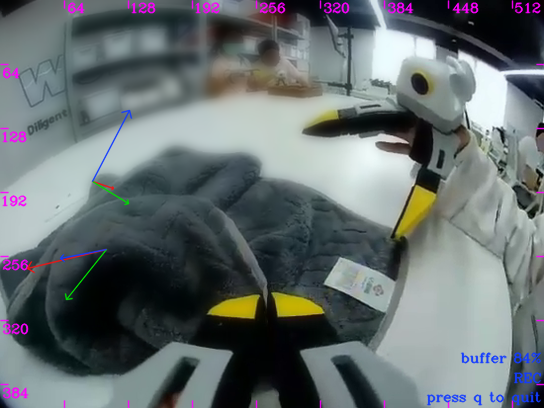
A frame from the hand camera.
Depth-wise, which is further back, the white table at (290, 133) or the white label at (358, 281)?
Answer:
the white table
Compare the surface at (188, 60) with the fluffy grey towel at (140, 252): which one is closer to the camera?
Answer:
the fluffy grey towel at (140, 252)
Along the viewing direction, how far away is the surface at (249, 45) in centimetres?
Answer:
249.1 centimeters
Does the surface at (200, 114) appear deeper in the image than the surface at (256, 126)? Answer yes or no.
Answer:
yes
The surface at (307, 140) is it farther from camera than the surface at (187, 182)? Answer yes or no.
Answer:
yes
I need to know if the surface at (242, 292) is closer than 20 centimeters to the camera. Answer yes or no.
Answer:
yes
